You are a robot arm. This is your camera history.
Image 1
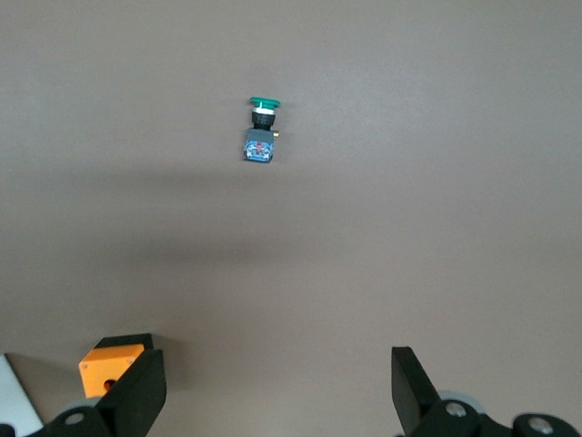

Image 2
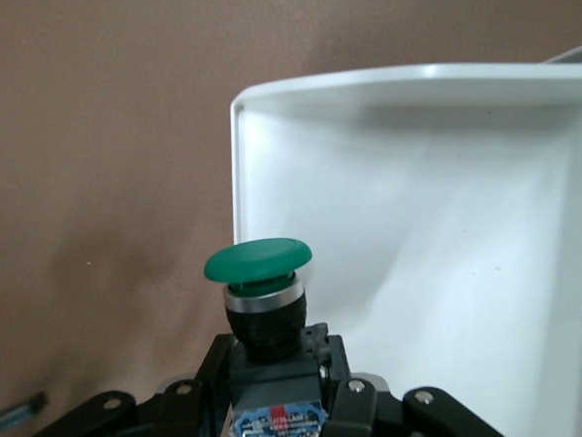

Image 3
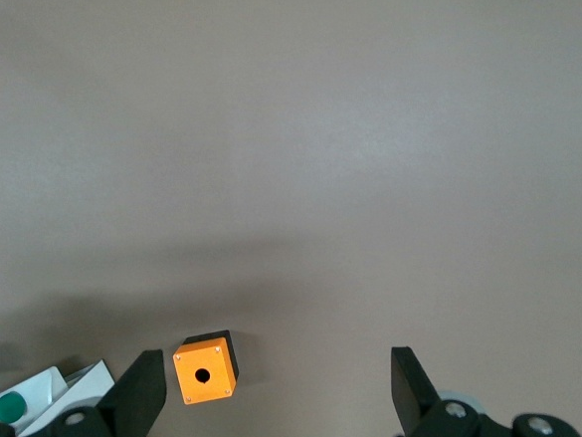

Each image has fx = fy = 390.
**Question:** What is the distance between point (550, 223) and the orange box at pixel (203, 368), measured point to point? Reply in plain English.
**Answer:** The distance is about 570 mm.

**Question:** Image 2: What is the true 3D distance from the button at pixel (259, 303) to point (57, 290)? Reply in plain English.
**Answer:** My estimate is 232 mm.

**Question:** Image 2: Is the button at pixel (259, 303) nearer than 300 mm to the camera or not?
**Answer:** Yes

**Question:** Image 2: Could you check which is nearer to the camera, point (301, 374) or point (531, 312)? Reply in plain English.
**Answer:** That's point (301, 374).

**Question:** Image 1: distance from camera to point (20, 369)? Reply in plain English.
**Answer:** Depth: 571 mm.

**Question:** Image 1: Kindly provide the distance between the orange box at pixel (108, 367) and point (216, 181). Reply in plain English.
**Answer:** Close to 276 mm.

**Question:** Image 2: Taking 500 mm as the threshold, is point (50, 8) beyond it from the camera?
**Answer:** No

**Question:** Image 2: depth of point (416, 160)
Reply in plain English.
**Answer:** The depth is 188 mm.

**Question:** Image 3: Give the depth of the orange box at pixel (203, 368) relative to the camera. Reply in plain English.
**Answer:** Its depth is about 568 mm.

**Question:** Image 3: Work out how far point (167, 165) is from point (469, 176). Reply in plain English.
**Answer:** About 461 mm.

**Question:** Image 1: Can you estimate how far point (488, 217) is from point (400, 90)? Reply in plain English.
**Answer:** roughly 214 mm

